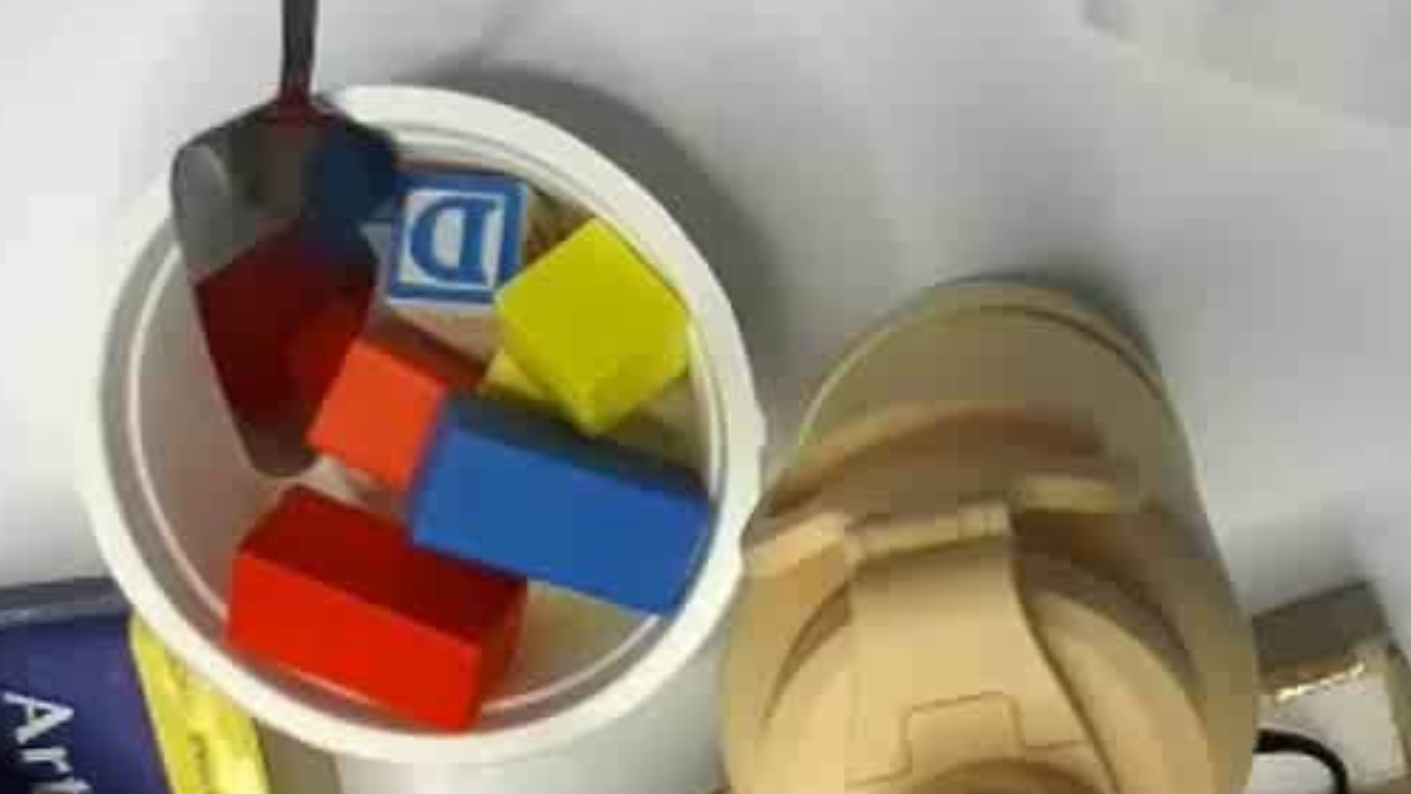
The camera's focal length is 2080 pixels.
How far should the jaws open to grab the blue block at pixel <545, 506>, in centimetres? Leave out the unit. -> 3.3
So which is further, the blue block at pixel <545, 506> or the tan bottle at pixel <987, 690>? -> blue block
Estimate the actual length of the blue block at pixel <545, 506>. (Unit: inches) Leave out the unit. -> 2.5
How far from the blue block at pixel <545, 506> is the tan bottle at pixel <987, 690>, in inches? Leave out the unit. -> 7.8
